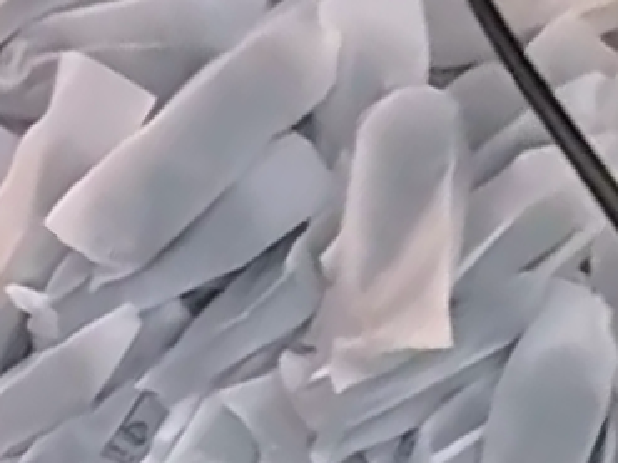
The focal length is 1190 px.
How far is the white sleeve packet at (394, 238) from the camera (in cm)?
49.9
